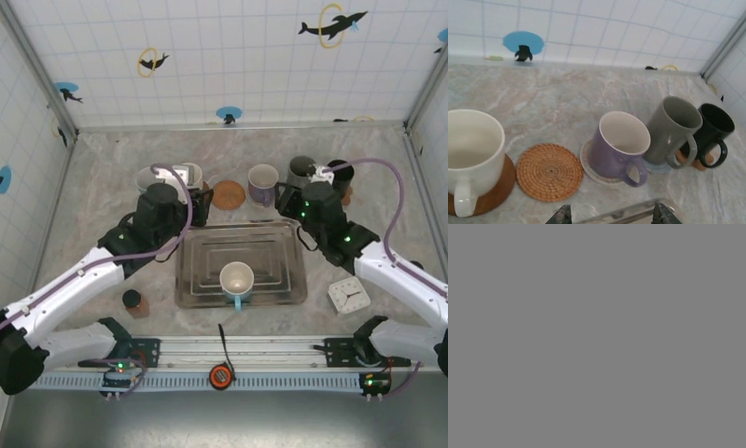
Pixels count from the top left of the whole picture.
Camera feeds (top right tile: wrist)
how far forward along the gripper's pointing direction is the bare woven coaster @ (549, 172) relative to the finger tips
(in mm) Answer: 230 mm
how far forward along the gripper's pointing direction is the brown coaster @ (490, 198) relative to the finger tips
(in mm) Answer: 164 mm
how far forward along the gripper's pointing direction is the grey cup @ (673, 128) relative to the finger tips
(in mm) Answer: 268 mm
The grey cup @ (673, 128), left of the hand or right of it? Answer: right
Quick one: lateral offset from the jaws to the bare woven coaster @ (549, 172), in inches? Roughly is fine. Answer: 4 in to the left
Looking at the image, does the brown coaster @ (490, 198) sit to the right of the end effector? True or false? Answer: false
